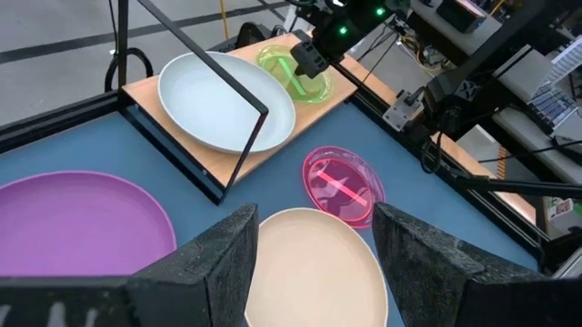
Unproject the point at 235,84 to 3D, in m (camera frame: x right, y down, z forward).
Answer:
(-0.054, -0.075, 0.270)

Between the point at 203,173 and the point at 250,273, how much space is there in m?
0.331

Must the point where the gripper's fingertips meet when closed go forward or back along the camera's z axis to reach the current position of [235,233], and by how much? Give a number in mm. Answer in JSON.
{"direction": "back", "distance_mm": 32}

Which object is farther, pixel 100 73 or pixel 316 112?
pixel 100 73

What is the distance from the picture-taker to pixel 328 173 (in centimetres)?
50.9

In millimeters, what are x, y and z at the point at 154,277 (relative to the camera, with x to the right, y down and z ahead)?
(-26, 21, 55)

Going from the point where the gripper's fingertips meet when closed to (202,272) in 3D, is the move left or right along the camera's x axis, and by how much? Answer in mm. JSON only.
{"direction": "left", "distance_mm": 28}

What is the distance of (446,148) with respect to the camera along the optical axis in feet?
2.321

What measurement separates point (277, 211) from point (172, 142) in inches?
6.74

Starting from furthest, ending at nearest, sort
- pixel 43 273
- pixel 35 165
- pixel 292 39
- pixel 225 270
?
pixel 292 39, pixel 35 165, pixel 43 273, pixel 225 270

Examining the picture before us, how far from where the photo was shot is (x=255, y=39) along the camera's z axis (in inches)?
24.29

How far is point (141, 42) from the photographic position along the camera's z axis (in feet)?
5.623

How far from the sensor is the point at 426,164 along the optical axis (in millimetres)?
640

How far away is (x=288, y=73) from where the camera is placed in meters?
0.553

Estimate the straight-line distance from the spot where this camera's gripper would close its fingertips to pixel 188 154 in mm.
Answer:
302

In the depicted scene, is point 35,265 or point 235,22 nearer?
point 35,265

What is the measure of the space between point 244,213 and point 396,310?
1.298 feet

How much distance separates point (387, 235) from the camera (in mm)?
96

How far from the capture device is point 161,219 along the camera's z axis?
331 mm

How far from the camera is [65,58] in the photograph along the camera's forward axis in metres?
1.441

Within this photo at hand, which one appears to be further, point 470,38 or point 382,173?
point 470,38

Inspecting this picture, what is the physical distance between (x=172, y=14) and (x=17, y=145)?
6.552 feet

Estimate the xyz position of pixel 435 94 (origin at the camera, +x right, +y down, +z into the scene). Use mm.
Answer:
(275, -140, 569)

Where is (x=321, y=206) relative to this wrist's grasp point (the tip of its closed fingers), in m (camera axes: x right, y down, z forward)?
(0.033, 0.044, 0.346)

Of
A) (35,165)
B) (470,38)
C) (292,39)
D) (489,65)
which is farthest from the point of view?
(470,38)

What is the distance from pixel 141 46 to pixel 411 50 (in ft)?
8.313

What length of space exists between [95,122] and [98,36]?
1594 millimetres
